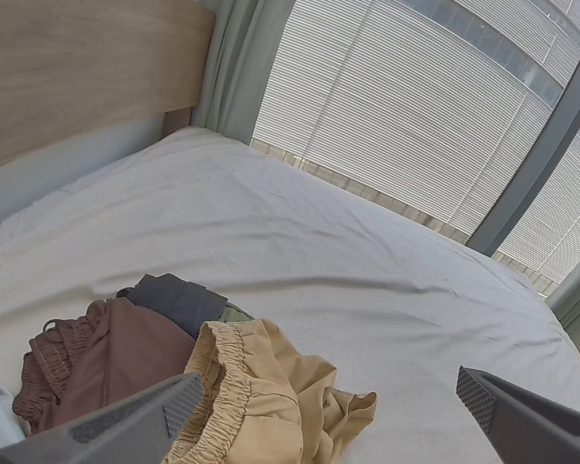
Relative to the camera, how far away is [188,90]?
0.975m

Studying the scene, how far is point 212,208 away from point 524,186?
1444 millimetres

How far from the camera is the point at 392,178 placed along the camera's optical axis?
126.8cm

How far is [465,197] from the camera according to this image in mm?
1254

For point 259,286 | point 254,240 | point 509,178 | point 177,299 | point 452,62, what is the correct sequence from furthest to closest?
point 509,178 → point 452,62 → point 254,240 → point 259,286 → point 177,299

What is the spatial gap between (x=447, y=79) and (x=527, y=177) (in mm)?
650

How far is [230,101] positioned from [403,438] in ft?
3.952

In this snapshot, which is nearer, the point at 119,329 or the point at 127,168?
the point at 119,329

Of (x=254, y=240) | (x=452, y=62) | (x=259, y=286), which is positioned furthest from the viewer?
(x=452, y=62)

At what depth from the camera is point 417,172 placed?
123.5 centimetres

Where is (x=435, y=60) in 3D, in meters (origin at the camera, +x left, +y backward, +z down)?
(-0.618, -0.972, -0.761)

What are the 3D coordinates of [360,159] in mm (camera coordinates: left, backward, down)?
(-331, -1243, -349)

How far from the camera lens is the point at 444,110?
1070mm

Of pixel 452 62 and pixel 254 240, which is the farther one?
pixel 452 62

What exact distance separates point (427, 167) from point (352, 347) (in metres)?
1.072

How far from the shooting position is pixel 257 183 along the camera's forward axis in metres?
0.889

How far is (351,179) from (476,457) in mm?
1181

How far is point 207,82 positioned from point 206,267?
877 millimetres

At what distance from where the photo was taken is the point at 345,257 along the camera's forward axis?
715 millimetres

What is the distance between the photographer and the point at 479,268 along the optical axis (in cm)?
103.2

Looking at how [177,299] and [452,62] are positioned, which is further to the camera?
[452,62]

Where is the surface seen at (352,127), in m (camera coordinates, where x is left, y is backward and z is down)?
(-0.278, -1.176, -0.479)

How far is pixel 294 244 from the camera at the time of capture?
67.6 cm
